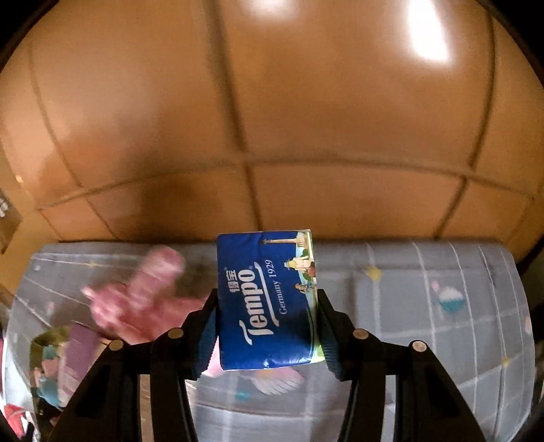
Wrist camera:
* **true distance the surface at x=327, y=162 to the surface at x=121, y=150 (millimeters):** 300
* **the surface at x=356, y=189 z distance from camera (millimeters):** 277
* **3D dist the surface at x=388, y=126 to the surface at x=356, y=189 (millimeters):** 106
